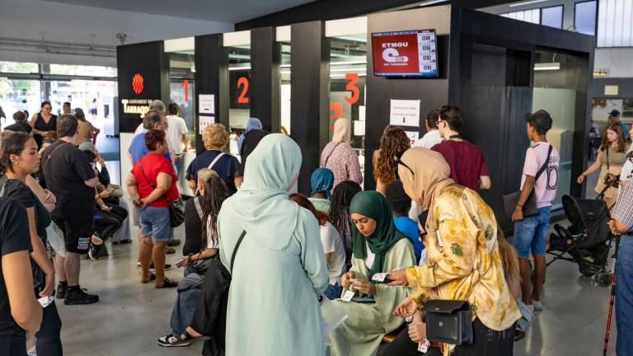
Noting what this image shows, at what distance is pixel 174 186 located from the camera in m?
5.66

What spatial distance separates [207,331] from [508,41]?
219 inches

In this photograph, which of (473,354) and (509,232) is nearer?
(473,354)

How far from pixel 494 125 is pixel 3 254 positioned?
6281mm

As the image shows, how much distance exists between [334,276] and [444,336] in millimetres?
1435

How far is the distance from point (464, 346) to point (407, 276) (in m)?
0.38

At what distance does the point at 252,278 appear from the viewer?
239 cm

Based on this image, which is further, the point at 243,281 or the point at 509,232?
the point at 509,232

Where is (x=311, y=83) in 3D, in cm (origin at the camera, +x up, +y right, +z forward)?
(133, -8, 809)

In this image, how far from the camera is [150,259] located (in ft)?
19.2

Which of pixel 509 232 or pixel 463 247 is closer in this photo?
pixel 463 247

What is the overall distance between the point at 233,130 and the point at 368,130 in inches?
129

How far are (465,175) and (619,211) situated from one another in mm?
1563

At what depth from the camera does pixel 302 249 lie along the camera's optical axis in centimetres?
235

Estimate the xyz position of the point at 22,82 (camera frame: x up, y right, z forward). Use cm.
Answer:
(260, -802, 1562)

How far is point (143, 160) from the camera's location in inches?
216

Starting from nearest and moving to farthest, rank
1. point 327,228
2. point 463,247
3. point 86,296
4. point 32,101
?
point 463,247
point 327,228
point 86,296
point 32,101

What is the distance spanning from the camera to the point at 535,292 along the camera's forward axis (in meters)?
5.26

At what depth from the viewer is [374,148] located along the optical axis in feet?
23.8

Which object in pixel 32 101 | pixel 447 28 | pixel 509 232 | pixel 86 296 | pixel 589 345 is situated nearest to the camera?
pixel 589 345

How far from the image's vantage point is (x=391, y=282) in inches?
106

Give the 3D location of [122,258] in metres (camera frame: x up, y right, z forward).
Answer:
(-0.95, -2.29, 6.76)

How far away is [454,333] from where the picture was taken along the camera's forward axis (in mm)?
2385
